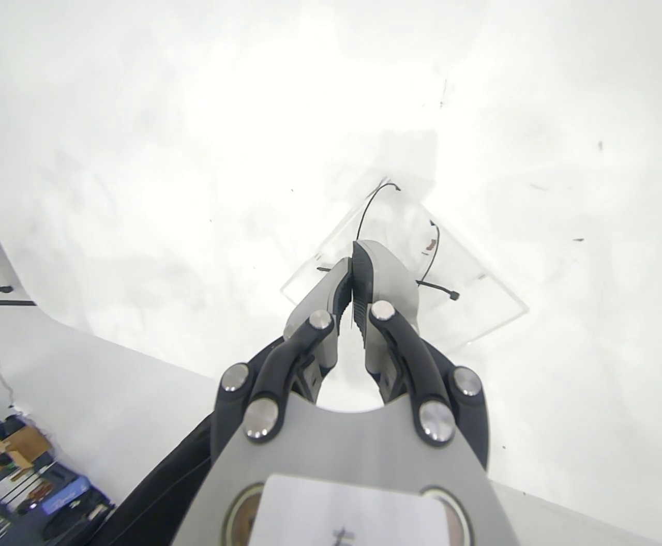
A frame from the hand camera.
- the surface at (289, 312)–the surface at (450, 311) distance: 129 mm.
- closer to viewer the surface at (375, 195) vs the surface at (181, 209): The surface at (375, 195).
- the surface at (450, 311) z-depth: 161 mm.
- the surface at (357, 170) distance from the surface at (461, 138): 60 mm.
- nearer the camera, the surface at (289, 312) or the surface at (357, 170): The surface at (357, 170).
